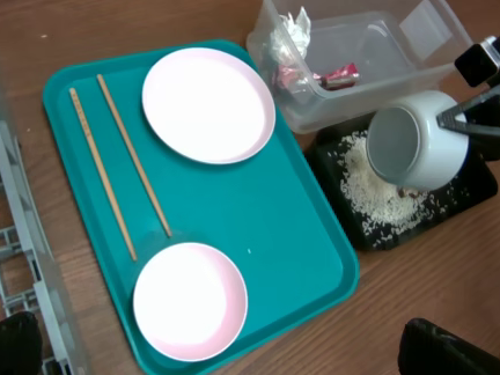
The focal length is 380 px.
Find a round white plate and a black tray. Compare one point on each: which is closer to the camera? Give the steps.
Round white plate: pixel (206, 98), depth: about 53.2 cm
Black tray: pixel (471, 188), depth: about 58.8 cm
Depths: 53.2 < 58.8
Closer: round white plate
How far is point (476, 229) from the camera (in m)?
0.581
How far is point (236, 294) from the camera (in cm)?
41.3
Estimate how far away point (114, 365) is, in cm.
39.3
